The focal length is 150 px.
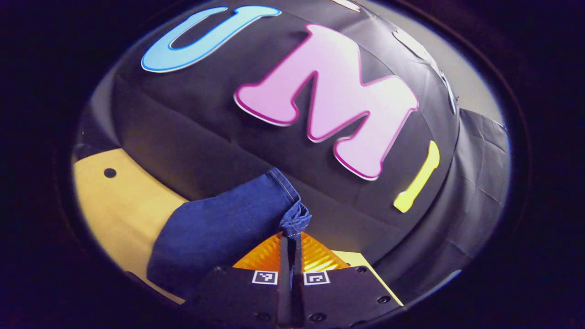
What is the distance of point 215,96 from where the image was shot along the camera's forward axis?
0.672ft

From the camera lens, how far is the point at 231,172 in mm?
269

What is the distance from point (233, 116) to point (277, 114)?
77 millimetres

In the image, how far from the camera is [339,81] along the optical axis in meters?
0.220

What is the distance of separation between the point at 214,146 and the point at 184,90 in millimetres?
148

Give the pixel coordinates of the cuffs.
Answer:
(295, 218)

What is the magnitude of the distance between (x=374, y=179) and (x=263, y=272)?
13.10 inches

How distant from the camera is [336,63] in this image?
0.204 metres

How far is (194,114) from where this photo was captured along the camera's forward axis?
8.29 inches

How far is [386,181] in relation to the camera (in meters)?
0.322

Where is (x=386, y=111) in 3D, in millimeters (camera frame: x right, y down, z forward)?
(209, -138, 253)

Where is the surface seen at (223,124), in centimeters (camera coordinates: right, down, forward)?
(-12.1, -8.6, 22.8)

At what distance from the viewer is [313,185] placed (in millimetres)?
297

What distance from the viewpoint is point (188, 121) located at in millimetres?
215

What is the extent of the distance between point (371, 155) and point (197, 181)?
0.388 meters

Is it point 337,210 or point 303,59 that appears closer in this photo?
point 303,59

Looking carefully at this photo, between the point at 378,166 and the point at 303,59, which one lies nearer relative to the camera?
the point at 303,59

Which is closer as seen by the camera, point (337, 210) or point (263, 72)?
point (263, 72)
